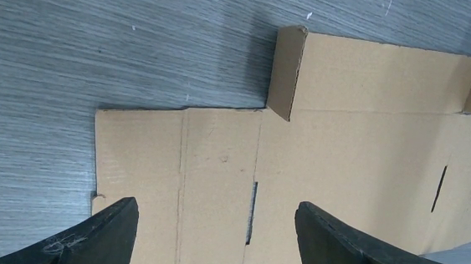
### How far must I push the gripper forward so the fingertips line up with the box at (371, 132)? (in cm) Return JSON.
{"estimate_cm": 13.9}

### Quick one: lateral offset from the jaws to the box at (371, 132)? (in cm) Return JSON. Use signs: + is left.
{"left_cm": -14.6}

